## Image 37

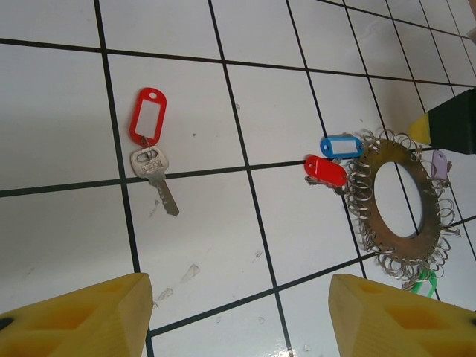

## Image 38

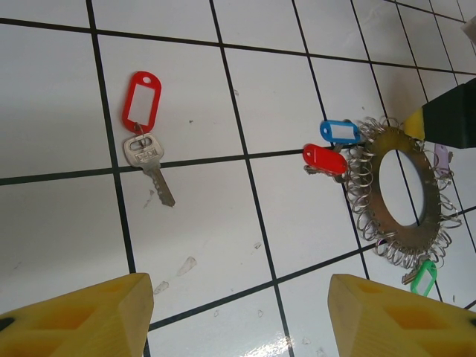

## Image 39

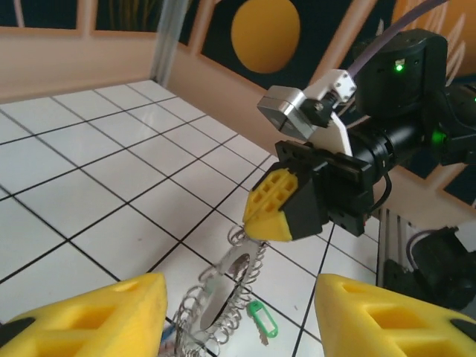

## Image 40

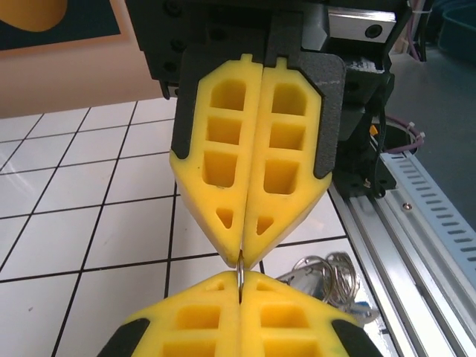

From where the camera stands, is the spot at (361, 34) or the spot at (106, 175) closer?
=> The spot at (361, 34)
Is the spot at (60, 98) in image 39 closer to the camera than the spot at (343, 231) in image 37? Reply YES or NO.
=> NO
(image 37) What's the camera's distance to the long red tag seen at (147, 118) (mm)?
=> About 217 millimetres
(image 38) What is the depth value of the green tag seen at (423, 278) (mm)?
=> About 303 millimetres
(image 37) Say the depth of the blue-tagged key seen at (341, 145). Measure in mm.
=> About 301 millimetres
